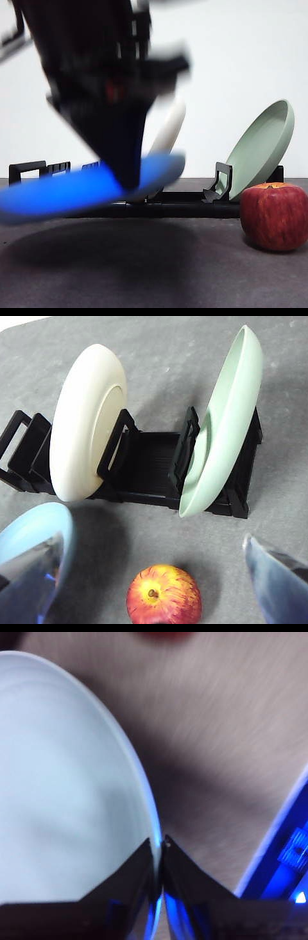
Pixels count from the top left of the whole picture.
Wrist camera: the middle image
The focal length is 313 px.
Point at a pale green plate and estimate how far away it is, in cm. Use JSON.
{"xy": [223, 420], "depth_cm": 23.7}
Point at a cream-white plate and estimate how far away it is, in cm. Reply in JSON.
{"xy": [88, 420], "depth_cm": 32.6}
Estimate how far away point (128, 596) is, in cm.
31.5
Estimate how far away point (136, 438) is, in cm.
47.7
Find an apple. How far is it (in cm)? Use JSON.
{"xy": [164, 598], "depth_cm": 29.6}
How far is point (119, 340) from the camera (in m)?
0.658
